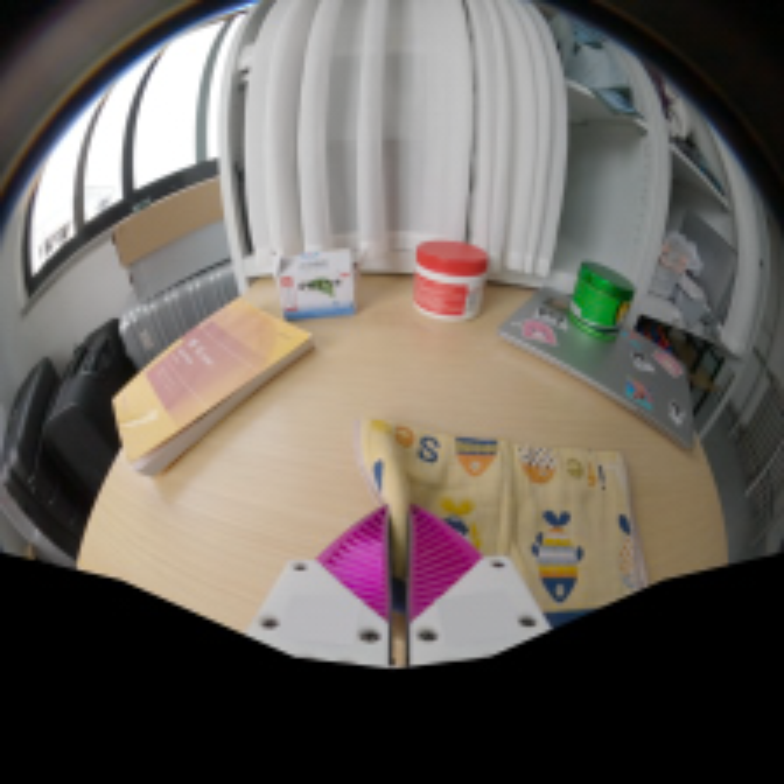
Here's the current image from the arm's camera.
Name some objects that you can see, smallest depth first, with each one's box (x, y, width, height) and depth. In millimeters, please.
gray laptop: [500, 287, 193, 161], 310 mm
thick yellow book: [112, 298, 200, 174], 315 mm
green can: [570, 262, 64, 78], 328 mm
red and white jar: [413, 242, 73, 80], 352 mm
small white box: [276, 248, 81, 74], 374 mm
silver suitcase: [119, 262, 119, 106], 558 mm

